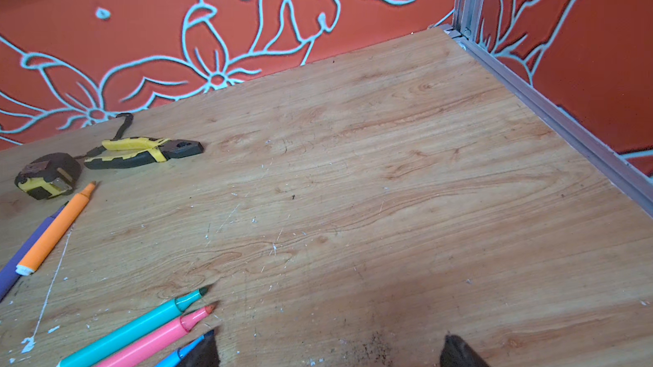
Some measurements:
A box must be placed so both the purple pen at (3, 285) and the green pen at (172, 309) are to its left in the image. Which one should it sit just beside, the green pen at (172, 309) or the purple pen at (3, 285)?
The green pen
With x increasing rightward, is the step dx from the image centre to the pink pen at (119, 362) positive?
No
Which direction, as seen by the camera, would carry the green pen at (172, 309) toward the orange pen at (31, 262) rather than away from it: right or left?
Left
If this photo were flipped horizontally, left to right, would the pink pen at (119, 362) be on the left or right side of the purple pen at (3, 285)?
Left
